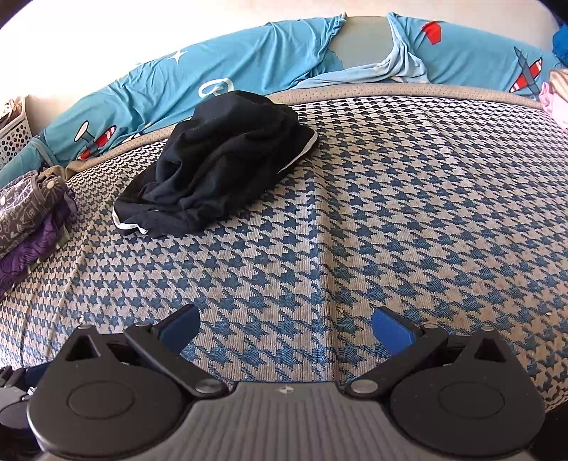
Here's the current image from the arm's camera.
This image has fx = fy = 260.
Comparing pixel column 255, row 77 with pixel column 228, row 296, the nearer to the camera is pixel column 228, row 296.
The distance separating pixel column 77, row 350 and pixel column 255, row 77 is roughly 52.0 centimetres.
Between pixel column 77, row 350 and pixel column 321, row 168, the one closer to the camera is pixel column 77, row 350.
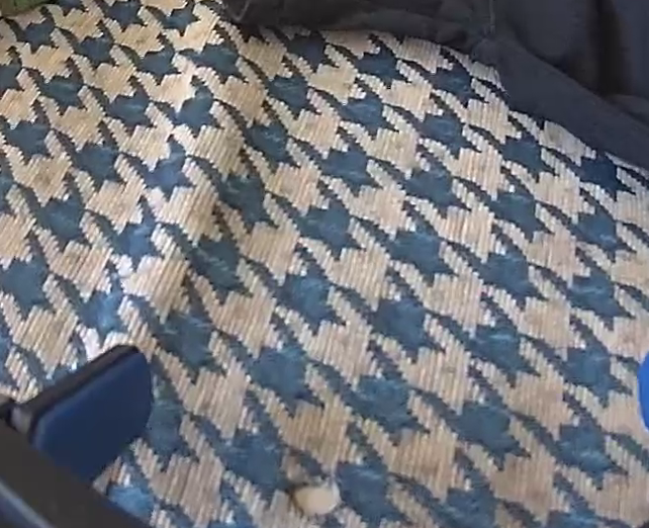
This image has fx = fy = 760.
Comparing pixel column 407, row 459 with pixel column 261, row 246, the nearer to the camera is pixel column 407, row 459.
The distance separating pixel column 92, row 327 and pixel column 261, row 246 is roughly 4.8 centimetres.
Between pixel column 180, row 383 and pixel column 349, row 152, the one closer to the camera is pixel column 180, row 383.
